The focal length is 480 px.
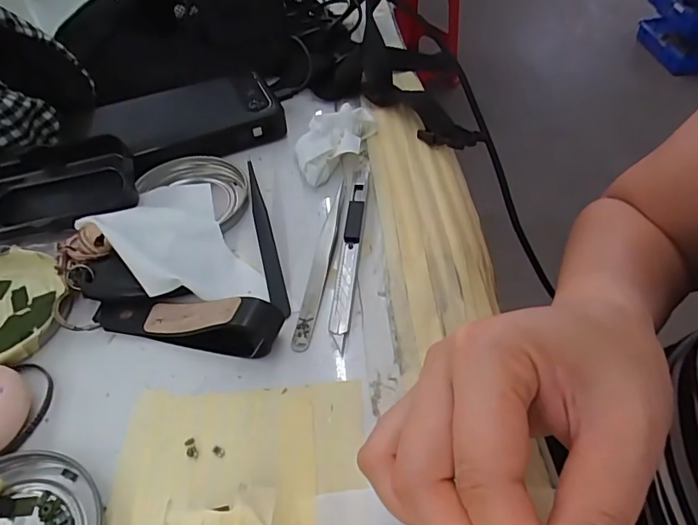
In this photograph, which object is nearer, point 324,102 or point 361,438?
point 361,438

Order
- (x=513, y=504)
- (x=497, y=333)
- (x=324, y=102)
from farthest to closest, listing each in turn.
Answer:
(x=324, y=102)
(x=497, y=333)
(x=513, y=504)

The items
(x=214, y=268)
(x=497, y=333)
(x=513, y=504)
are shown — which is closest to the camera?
(x=513, y=504)

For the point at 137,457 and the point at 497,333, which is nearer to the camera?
the point at 497,333

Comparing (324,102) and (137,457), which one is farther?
(324,102)

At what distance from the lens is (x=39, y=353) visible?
0.251 m

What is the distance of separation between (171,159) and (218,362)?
166 millimetres

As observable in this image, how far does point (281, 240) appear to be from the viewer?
30.5 cm

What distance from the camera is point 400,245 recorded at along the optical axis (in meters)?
0.289

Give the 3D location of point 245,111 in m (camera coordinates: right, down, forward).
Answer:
(-0.077, -0.112, 0.353)

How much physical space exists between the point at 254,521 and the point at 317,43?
0.372 meters

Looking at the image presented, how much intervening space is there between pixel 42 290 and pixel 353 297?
0.184 metres

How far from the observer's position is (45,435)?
22.6 centimetres

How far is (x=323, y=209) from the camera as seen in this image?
12.39 inches

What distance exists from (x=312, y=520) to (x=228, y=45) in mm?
398

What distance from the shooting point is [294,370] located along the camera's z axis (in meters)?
0.243

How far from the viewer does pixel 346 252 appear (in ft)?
0.946

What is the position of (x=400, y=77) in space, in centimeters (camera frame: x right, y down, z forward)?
(4.6, -16.6, 42.9)

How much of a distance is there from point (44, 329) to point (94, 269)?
0.039 metres

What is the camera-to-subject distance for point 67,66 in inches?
14.39

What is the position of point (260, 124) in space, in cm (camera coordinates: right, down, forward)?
(-6.6, -10.2, 35.5)

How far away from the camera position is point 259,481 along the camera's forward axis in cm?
20.9

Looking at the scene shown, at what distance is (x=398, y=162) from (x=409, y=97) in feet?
0.218
